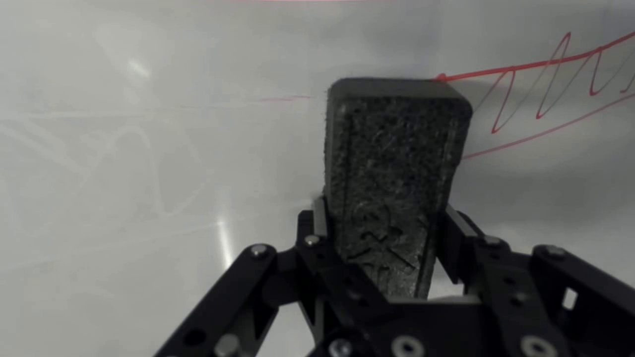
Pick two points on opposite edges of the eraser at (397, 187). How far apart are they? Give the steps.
Actual size ≈ 5.2 cm
Edge pixels: (325, 183), (449, 191)
Size in the image = √((449 − 325)² + (191 − 183)²) = 124 px
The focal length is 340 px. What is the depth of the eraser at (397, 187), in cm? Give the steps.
Distance from the camera = focal length × actual size / size in the image = 340 × 5.2 / 124 = 14.3 cm
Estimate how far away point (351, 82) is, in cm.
14.4
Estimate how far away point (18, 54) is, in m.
0.110
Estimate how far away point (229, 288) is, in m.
0.101
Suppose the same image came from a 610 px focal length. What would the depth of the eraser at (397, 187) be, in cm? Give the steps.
Distance from the camera = focal length × actual size / size in the image = 610 × 5.2 / 124 = 25.6 cm
